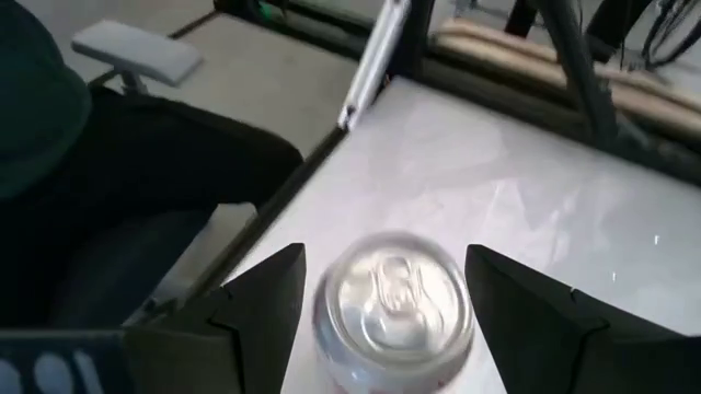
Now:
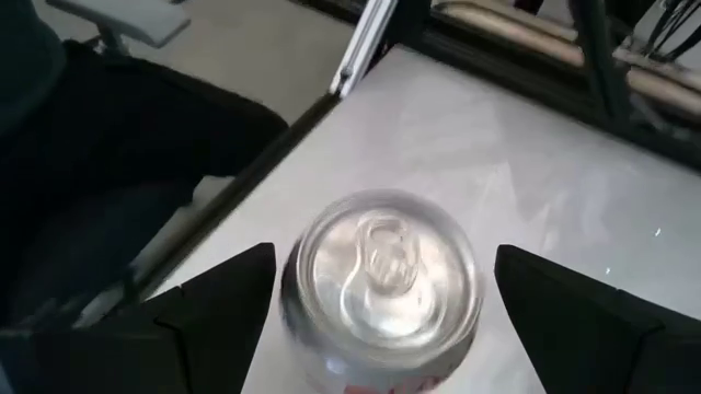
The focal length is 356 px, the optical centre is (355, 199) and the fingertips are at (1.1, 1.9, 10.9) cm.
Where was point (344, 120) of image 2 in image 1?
[354, 151]
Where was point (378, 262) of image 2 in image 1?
[389, 292]
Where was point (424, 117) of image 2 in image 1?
[427, 144]
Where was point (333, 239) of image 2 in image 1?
[353, 273]
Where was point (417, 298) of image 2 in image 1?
[422, 318]
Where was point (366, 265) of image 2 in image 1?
[380, 294]
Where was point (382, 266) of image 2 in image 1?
[393, 295]
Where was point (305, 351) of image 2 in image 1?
[334, 364]
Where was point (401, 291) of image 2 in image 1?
[409, 314]
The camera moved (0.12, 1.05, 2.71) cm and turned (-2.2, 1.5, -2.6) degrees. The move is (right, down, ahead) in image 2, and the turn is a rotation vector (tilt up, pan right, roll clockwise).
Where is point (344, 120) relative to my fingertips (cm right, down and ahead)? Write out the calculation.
Same point in image 1: (354, 151)
Lens distortion: small
Corrected for the turn = (354, 151) rotated by (2.2, -1.5, 2.6) degrees = (347, 137)
Shift in y = 137 - 120 = 17 px
Pixels from centre = 137 - 199 = -62 px
Depth = (focal length * move down - pixels from centre * move ahead) / shift = (356 * 1.05 - (-62) * 2.71) / 17 = (373.8 - (-168.02)) / 17 = 541.82 / 17 = 31.9 cm
Right of the camera = (x - centre x) * depth / focal length = (344 - 355) * 31.9 / 356 = -1.0 cm
Down from the camera = (y - centre y) * depth / focal length = (120 - 199) * 31.9 / 356 = -7.1 cm
From the fingertips = (right, down, depth) - fingertips = (-1.0, -7.1, 31.9) - (1.1, 1.9, 10.9) = (-2.1, -9.0, 21.0) cm
Between the fingers? no
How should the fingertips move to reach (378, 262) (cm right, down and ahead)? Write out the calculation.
Same point in image 1: (389, 292)
Lens distortion: small
Corrected for the turn = (389, 292) rotated by (2.2, -1.5, 2.6) degrees = (375, 279)
Shift in y = 279 - 262 = 17 px
Pixels from centre = 279 - 199 = 80 px
Depth = (focal length * move down - pixels from centre * move ahead) / shift = (356 * 1.05 - 80 * 2.71) / 17 = (373.8 - 216.8) / 17 = 157 / 17 = 9.2 cm
Right of the camera = (x - centre x) * depth / focal length = (378 - 355) * 9.2 / 356 = 0.6 cm
Down from the camera = (y - centre y) * depth / focal length = (262 - 199) * 9.2 / 356 = 1.6 cm
From the fingertips = (right, down, depth) - fingertips = (0.6, 1.6, 9.2) - (1.1, 1.9, 10.9) = (-0.5, -0.3, -1.7) cm
Between the fingers? yes
